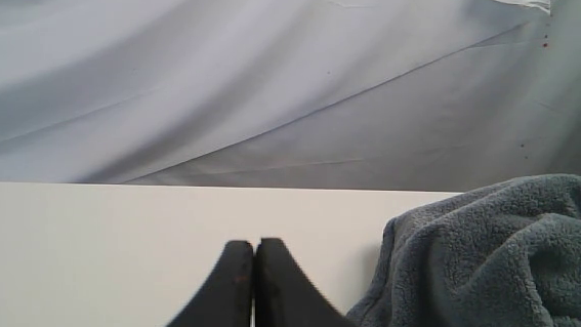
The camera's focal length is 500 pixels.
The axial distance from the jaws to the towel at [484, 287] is 8.3 cm.
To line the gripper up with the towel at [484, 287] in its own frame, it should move 9.8 cm to the right and 5.5 cm down.
